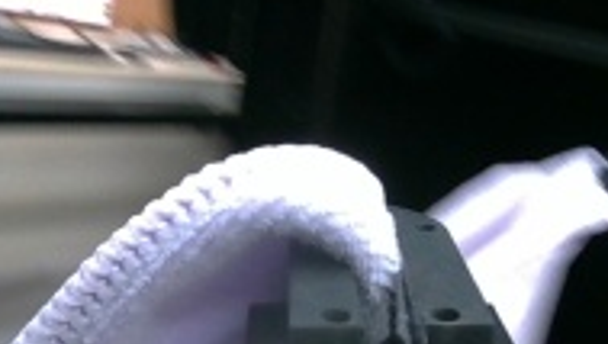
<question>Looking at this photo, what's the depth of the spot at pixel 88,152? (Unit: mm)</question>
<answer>about 1863 mm</answer>
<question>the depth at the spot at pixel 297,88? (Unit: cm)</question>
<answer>about 149.5 cm</answer>
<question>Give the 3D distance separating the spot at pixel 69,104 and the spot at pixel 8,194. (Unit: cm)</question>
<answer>about 29.0 cm</answer>
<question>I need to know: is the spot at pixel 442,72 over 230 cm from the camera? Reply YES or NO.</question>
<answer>NO</answer>
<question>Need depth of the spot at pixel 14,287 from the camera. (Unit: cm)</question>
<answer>about 183.9 cm</answer>
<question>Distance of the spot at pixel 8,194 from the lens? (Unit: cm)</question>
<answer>about 172.4 cm</answer>
